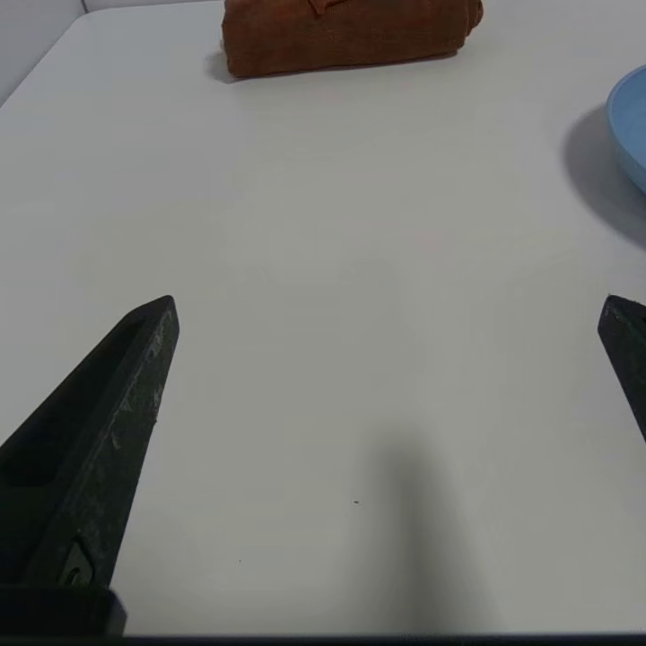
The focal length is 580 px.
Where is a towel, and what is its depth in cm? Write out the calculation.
Position in the image: (283, 34)
Edges: (223, 39), (465, 39)
Size in pixels = 465 - 223 = 242 px
Actual size ≈ 16.7 cm
Distance = focal length * actual size / size in pixels = 580 * 16.7 / 242 = 40.0 cm
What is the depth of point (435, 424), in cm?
20.2
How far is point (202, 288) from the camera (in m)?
0.262
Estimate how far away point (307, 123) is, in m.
0.364
